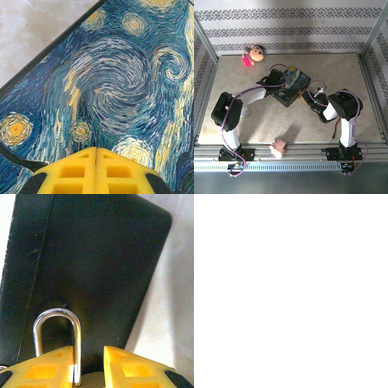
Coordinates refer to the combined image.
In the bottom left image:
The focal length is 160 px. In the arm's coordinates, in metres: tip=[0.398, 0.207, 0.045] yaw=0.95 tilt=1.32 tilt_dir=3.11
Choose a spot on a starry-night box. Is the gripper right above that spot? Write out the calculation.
Starry-night box: at (92, 253)
Going straight down, the gripper lands at: (89, 354)
Gap right in the image ≈ 0.031 m
Gap up in the image ≈ 0.046 m
Image right, in the arm's axes = (cos(yaw), sin(yaw)) = (cos(0.95), sin(0.95)) = (0.582, 0.813)
Image up, in the arm's axes = (-sin(yaw), cos(yaw)) = (-0.813, 0.582)
Move = gap right × image right + gap up × image up = 0.031 × (0.582, 0.813) + 0.046 × (-0.813, 0.582) = (-0.019, 0.052) m
New position = tip + move = (0.398, 0.207) + (-0.019, 0.052) = (0.379, 0.259) m
Distance to move = √((-0.019)² + 0.052²) = 0.055 m
Lined up (within 0.02 m)? 0.055 ≥ 0.02, so no
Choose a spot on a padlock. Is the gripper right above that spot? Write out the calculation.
Padlock: at (57, 316)
Going straight down, the gripper lands at: (89, 354)
Gap right in the image ≈ 0.007 m, ignoring height (the point only appears left of the landing spot because of the viewpoint)
Gap up in the image ≈ 0.018 m
Image right, in the arm's axes = (cos(yaw), sin(yaw)) = (cos(0.95), sin(0.95)) = (0.582, 0.813)
Image up, in the arm's axes = (-sin(yaw), cos(yaw)) = (-0.813, 0.582)
Move = gap right × image right + gap up × image up = 0.007 × (0.582, 0.813) + 0.018 × (-0.813, 0.582) = (-0.011, 0.016) m
New position = tip + move = (0.398, 0.207) + (-0.011, 0.016) = (0.387, 0.223) m
Distance to move = √((-0.011)² + 0.016²) = 0.019 m
Lined up (within 0.02 m)? 0.019 < 0.02, so yes
